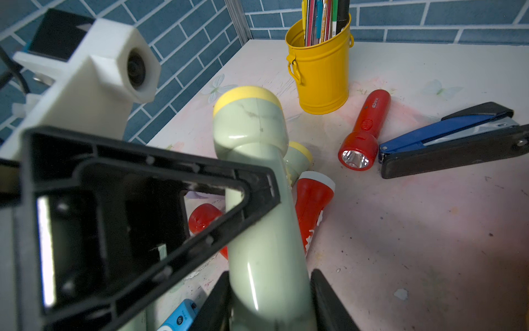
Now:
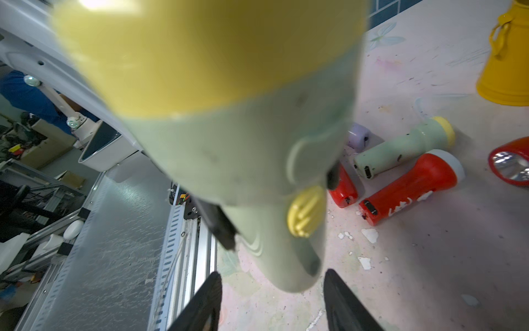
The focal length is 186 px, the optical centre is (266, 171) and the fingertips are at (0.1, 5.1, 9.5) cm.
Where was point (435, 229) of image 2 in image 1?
[343, 241]
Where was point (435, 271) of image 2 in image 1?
[366, 285]
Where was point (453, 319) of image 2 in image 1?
[403, 325]
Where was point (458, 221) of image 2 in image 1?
[352, 222]
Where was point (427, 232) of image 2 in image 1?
[340, 249]
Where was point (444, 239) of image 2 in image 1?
[353, 246]
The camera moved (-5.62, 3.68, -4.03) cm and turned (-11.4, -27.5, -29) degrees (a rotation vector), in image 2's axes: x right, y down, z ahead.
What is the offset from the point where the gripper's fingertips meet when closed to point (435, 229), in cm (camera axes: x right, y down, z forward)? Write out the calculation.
In image 1: (343, 241)
Lens distortion: small
Without the rotation = (343, 241) rotated by (11.4, 27.5, 29) degrees = (413, 277)
Disparity in y = 277 - 229 = 48 px
Pixels from centre = 277 - 171 = 106 px
Depth = (focal length × move down - pixels from centre × move ahead) / disparity = (186 × 3.68 - 106 × (-4.03)) / 48 = (684.48 - (-427.18)) / 48 = 1111.66 / 48 = 23.2 cm
Right of the camera ≈ 21.1 cm
Down from the camera ≈ 6.7 cm
Offset = (right, down, depth) - fingertips = (21.1, 6.7, 23.2) - (0.1, 5.1, 9.5) = (21.0, 1.6, 13.7) cm
Would closing now pinch that exact spot? no
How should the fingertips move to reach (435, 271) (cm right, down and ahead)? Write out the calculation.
In image 1: (366, 285)
Lens distortion: small
Without the rotation = (366, 285) rotated by (11.4, 27.5, 29) degrees = (408, 333)
Disparity in y = 333 - 271 = 62 px
Pixels from centre = 333 - 171 = 162 px
Depth = (focal length × move down - pixels from centre × move ahead) / disparity = (186 × 3.68 - 162 × (-4.03)) / 62 = (684.48 - (-652.86)) / 62 = 1337.34 / 62 = 21.6 cm
Right of the camera ≈ 19.7 cm
Down from the camera ≈ 10.8 cm
Offset = (right, down, depth) - fingertips = (19.7, 10.8, 21.6) - (0.1, 5.1, 9.5) = (19.6, 5.7, 12.1) cm
Would closing now pinch that exact spot? no
